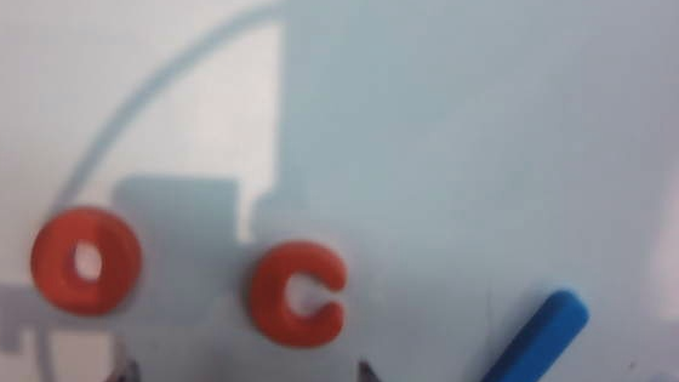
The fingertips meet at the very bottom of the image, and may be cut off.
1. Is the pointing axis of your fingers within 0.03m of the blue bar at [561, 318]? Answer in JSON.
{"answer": false}
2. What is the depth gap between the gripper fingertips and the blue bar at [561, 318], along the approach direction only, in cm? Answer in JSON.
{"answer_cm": 2.4}
